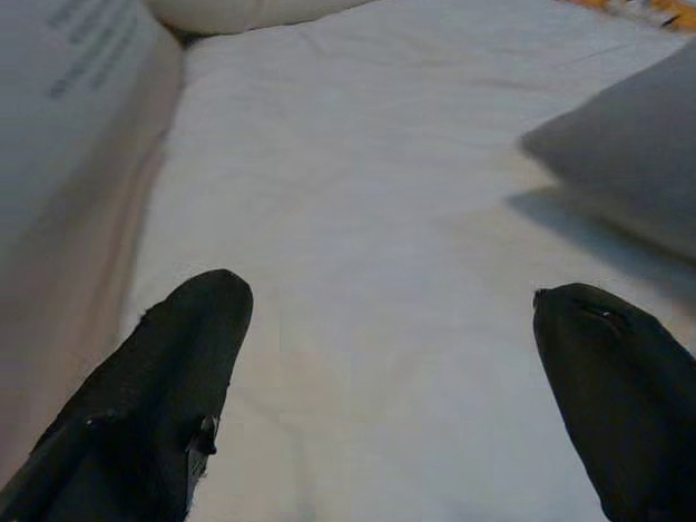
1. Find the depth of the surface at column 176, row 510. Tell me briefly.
Maybe 70 mm.
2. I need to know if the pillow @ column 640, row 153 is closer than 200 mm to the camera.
no
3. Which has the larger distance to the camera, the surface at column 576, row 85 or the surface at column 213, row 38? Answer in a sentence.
The surface at column 213, row 38 is farther.
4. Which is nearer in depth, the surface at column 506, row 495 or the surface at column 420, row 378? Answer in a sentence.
It's the surface at column 506, row 495.
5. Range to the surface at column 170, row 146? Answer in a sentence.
The surface at column 170, row 146 sits about 587 mm away.
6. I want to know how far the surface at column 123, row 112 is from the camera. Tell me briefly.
Depth: 512 mm.
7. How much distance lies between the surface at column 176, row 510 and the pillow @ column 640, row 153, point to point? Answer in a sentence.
I get 298 mm.
